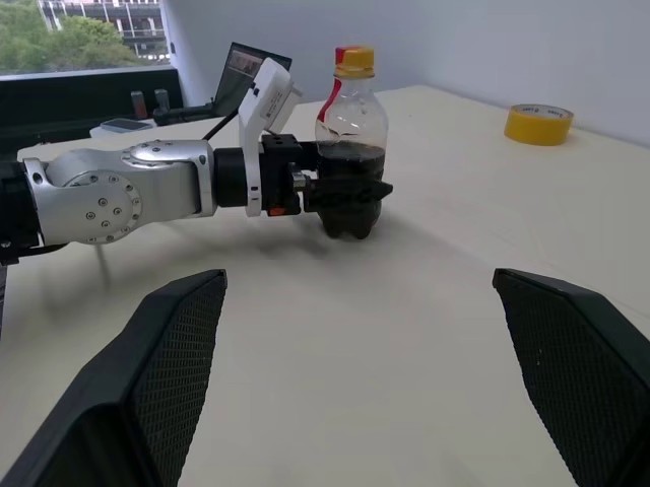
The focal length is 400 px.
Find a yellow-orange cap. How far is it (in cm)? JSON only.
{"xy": [355, 60], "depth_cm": 30.1}
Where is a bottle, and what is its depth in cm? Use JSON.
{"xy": [352, 121], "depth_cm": 32.2}
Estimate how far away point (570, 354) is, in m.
0.07
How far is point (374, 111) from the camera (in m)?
0.33
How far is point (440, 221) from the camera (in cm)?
42.1
